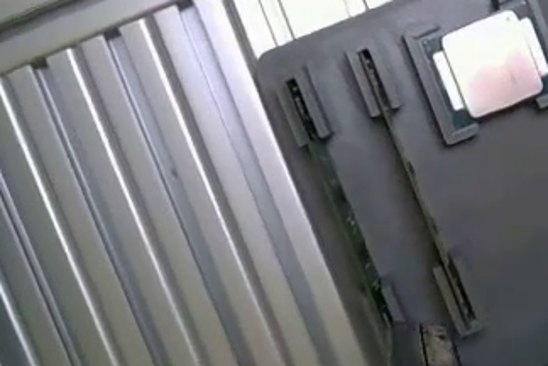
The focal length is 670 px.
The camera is three hundred thirty-two millimetres above the table.
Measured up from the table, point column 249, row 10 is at zero millimetres.
